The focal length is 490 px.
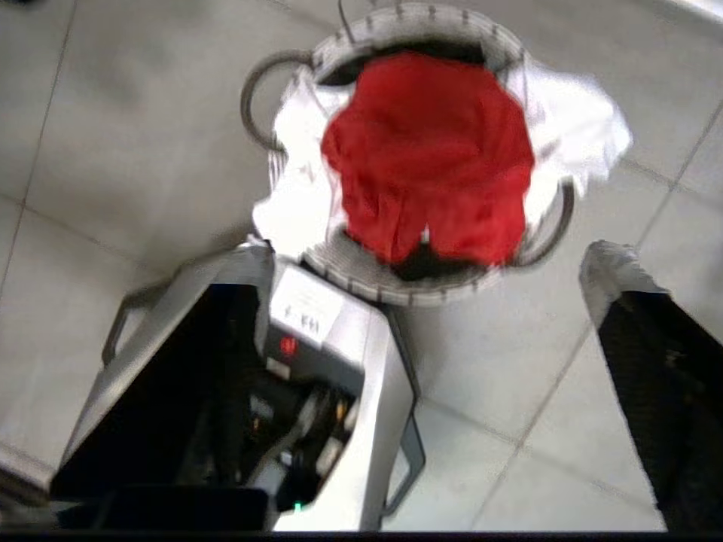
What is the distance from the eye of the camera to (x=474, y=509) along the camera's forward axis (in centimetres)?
105.9

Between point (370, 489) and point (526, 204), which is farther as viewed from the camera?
point (370, 489)

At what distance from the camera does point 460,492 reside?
1058 mm

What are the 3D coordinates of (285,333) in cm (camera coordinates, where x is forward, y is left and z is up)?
(77.7, 11.9, -9.9)

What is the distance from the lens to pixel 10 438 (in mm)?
1264

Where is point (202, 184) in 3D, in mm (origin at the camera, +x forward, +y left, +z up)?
(1023, 324, 179)

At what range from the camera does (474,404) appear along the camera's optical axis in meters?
1.012

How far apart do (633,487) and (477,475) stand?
0.325m

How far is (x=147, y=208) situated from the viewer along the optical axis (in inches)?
41.70

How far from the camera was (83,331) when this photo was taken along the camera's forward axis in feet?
3.786

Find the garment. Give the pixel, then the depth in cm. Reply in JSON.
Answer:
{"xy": [430, 154], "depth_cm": 50.7}

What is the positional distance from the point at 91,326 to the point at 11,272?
0.224 m

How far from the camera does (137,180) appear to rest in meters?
1.051

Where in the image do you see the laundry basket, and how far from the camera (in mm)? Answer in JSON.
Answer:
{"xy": [395, 289], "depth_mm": 658}

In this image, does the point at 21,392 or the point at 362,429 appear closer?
the point at 362,429

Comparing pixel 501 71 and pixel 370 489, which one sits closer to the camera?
pixel 501 71

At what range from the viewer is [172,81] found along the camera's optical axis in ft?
3.256

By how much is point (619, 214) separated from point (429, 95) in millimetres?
549

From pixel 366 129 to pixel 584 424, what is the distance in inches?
31.12
